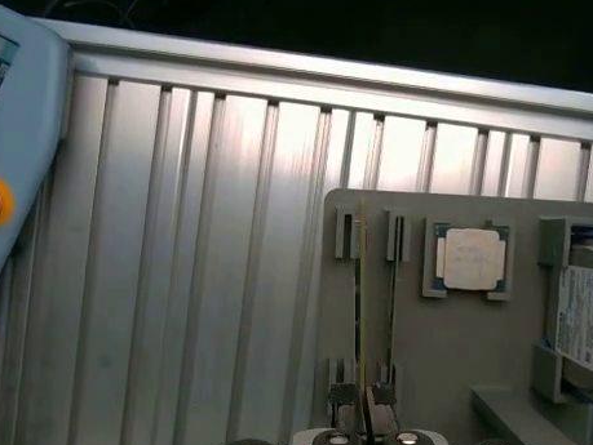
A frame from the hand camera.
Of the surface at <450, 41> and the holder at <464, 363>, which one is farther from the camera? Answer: the surface at <450, 41>
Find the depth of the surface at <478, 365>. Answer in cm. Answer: 36.6 centimetres
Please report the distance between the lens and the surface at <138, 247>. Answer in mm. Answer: 388 millimetres
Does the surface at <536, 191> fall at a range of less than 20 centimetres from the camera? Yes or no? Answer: no
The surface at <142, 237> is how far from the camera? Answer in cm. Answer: 38.8 centimetres
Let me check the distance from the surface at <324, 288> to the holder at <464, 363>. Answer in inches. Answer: 4.6 inches
